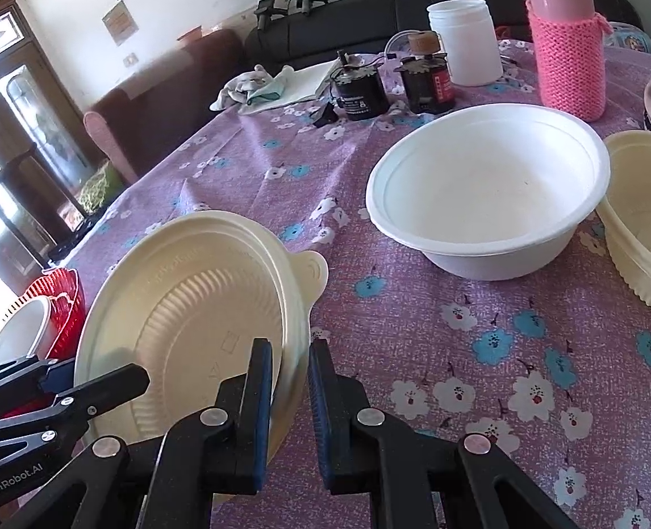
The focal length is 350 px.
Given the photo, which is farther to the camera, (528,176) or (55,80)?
(55,80)

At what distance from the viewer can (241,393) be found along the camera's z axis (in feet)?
0.300

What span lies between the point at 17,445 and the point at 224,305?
5.15 inches

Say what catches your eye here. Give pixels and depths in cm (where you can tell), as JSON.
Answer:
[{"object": "white bowl", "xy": [488, 202], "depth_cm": 22.7}, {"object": "pink knit-covered flask", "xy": [567, 54]}, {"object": "white jar", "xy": [464, 42], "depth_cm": 33.9}]

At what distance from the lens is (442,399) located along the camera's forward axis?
15.5 centimetres

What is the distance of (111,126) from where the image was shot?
1.146 m

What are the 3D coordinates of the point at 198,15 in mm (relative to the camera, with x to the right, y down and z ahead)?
(-723, -1524, 1618)

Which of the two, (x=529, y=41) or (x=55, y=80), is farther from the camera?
(x=55, y=80)

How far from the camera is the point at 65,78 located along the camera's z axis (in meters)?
2.302

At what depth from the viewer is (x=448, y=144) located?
9.29 inches

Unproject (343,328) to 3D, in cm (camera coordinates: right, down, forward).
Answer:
(1.1, 3.8, 20.6)

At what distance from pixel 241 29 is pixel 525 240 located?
6.834ft

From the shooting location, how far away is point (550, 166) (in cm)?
18.9

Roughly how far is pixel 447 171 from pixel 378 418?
0.692ft

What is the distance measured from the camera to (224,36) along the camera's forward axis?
1.582 meters

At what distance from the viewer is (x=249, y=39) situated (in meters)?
1.471

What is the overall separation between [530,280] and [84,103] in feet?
12.131

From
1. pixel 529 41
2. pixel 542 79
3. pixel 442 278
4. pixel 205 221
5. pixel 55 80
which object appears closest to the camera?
pixel 205 221
